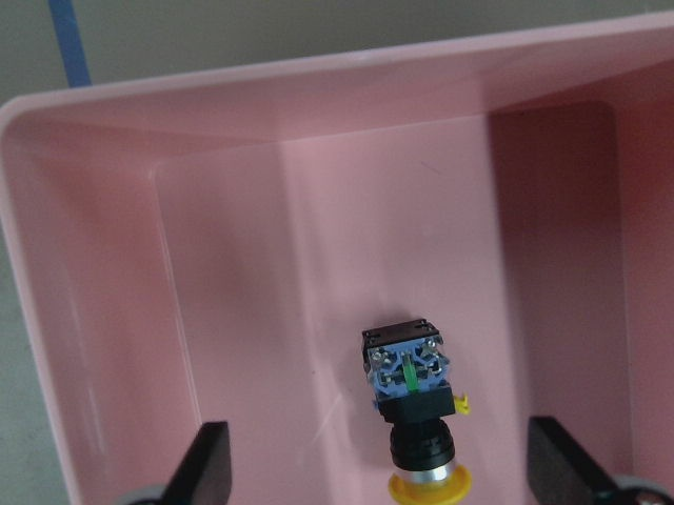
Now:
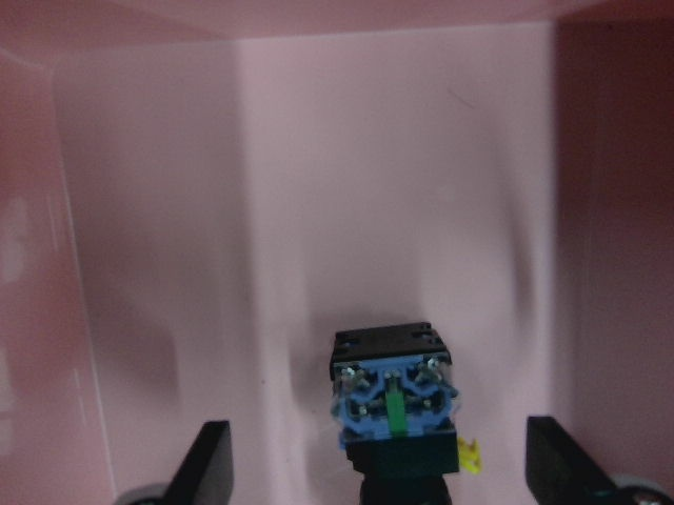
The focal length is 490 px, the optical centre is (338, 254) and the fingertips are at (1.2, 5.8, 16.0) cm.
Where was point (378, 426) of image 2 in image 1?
[399, 388]
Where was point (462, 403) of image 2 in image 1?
[453, 367]
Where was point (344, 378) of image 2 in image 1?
[375, 358]
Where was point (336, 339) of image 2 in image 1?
[363, 335]
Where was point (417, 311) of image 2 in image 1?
[416, 312]
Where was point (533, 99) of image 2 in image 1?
[478, 164]
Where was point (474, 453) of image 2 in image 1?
[464, 402]
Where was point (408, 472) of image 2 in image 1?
[422, 417]
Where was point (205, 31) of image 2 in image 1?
[255, 139]
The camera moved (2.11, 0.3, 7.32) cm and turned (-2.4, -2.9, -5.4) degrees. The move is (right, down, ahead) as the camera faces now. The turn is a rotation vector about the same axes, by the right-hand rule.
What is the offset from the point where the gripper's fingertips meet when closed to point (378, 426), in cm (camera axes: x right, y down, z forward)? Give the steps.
Match in image 1: (399, 388)
Lens distortion: small
Without the rotation = (399, 388) rotated by (2.4, 2.9, 5.4) degrees = (412, 373)
Parallax in y = 373 - 426 = -53 px
Pixels from centre = 373 - 254 = 119 px
Depth = (focal length * move down - pixels from centre * move ahead) / parallax = (490 * 0.3 - 119 * 7.32) / (-53) = (147 - 871.08) / (-53) = -724.08 / (-53) = 13.7 cm
Right of the camera = (x - centre x) * depth / focal length = (378 - 338) * 13.7 / 490 = 1.1 cm
Down from the camera = (y - centre y) * depth / focal length = (426 - 254) * 13.7 / 490 = 4.8 cm
From the fingertips = (right, down, depth) - fingertips = (1.1, 4.8, 13.7) - (1.2, 5.8, 16.0) = (-0.1, -1.0, -2.3) cm
Is that point where the fingertips would close? maybe
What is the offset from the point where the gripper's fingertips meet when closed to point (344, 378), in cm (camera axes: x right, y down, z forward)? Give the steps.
Match in image 1: (375, 358)
Lens distortion: small
Without the rotation = (375, 358) rotated by (2.4, 2.9, 5.4) degrees = (391, 341)
Parallax in x = 391 - 344 = 47 px
Pixels from centre = 391 - 338 = 53 px
Depth = (focal length * move right - pixels from centre * move ahead) / parallax = (490 * 2.11 - 53 * 7.32) / 47 = (1033.9 - 387.96) / 47 = 645.94 / 47 = 13.7 cm
Right of the camera = (x - centre x) * depth / focal length = (344 - 338) * 13.7 / 490 = 0.2 cm
Down from the camera = (y - centre y) * depth / focal length = (378 - 254) * 13.7 / 490 = 3.5 cm
From the fingertips = (right, down, depth) - fingertips = (0.2, 3.5, 13.7) - (1.2, 5.8, 16.0) = (-1.0, -2.3, -2.3) cm
Is that point where the fingertips would close? no
